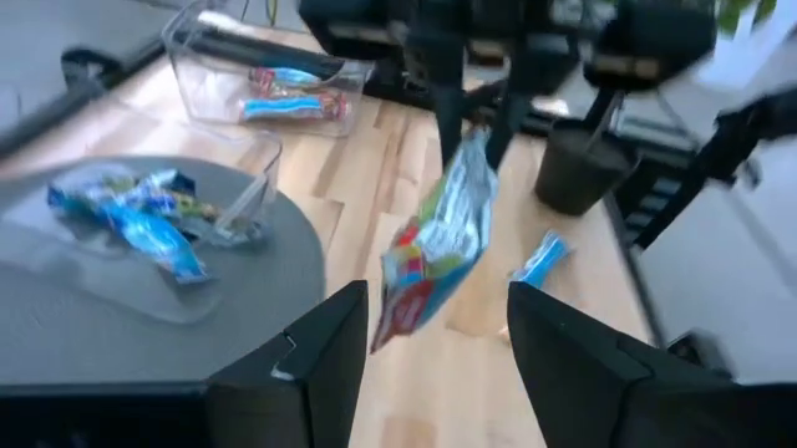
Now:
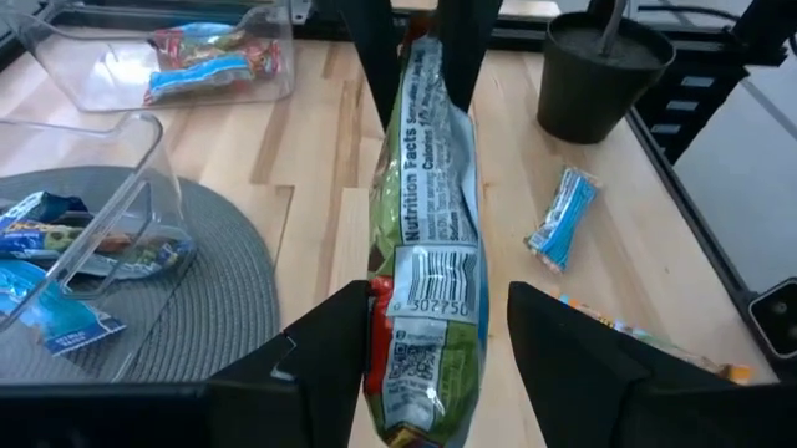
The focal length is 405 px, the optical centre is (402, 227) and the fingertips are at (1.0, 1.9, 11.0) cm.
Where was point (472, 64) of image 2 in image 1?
[503, 143]
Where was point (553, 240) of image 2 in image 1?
[529, 277]
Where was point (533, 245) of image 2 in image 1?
[514, 278]
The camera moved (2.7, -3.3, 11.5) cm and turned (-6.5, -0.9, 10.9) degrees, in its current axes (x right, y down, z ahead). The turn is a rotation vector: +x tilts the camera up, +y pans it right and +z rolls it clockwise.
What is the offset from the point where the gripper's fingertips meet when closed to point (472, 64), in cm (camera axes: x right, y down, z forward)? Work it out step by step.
Match in image 1: (503, 143)
Lens distortion: small, but the shift is too small to rely on once the turn is undone
Estimated depth ≈ 11.5 cm
Right of the camera = (x - centre x) * depth / focal length = (472 - 402) * 11.5 / 405 = 2.0 cm
Down from the camera = (y - centre y) * depth / focal length = (64 - 227) * 11.5 / 405 = -4.6 cm
From the fingertips = (right, down, depth) - fingertips = (2.0, -4.6, 11.5) - (1.0, 1.9, 11.0) = (1.0, -6.5, 0.5) cm
Between the fingers? no
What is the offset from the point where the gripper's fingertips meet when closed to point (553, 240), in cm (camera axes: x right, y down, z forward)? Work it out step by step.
Match in image 1: (529, 277)
Lens distortion: small
Corrected for the turn = (529, 277) rotated by (6.5, 0.9, -10.9) degrees = (538, 206)
Shift in y = 206 - 240 = -34 px
Pixels from centre = 206 - 227 = -21 px
Depth = (focal length * move down - pixels from centre * move ahead) / shift = (405 * (-3.3) - (-21) * 11.5) / (-34) = (-1336.5 - (-241.5)) / (-34) = -1095 / (-34) = 32.2 cm
Right of the camera = (x - centre x) * depth / focal length = (553 - 402) * 32.2 / 405 = 12.0 cm
Down from the camera = (y - centre y) * depth / focal length = (240 - 227) * 32.2 / 405 = 1.0 cm
From the fingertips = (right, down, depth) - fingertips = (12.0, 1.0, 32.2) - (1.0, 1.9, 11.0) = (11.0, -0.9, 21.2) cm
Between the fingers? no
